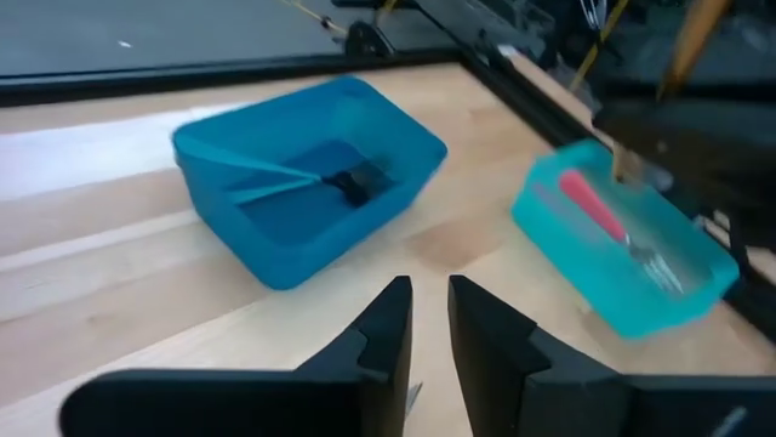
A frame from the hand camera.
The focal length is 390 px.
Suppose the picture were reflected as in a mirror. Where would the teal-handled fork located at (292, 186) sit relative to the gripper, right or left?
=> right
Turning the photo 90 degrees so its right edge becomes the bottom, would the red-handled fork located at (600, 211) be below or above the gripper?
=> below
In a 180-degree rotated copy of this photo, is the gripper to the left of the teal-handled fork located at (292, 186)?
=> yes
